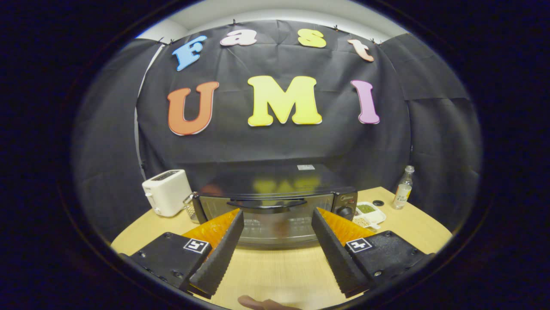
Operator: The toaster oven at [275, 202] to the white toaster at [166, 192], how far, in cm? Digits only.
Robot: 44.0
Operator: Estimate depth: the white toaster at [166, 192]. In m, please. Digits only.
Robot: 0.368
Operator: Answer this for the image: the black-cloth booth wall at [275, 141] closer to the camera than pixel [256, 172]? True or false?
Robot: False.
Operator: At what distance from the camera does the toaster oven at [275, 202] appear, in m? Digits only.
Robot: 0.223
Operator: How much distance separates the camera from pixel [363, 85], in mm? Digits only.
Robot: 574
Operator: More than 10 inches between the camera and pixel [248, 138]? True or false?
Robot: True.
